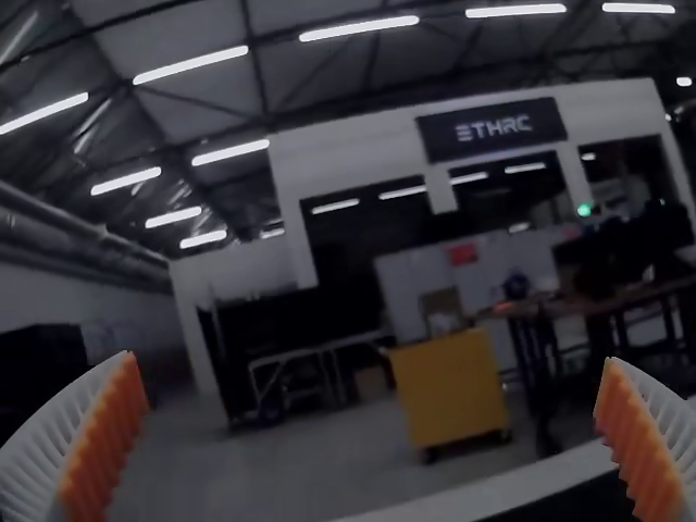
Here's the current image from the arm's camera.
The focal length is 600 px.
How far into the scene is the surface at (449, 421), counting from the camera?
363.0 centimeters
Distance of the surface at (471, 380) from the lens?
362.0 centimeters
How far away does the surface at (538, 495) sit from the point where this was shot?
99.2 centimeters
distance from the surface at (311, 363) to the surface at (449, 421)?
274.5 centimeters
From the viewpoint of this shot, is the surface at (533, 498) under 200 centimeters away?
yes
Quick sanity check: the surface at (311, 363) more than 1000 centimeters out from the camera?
no
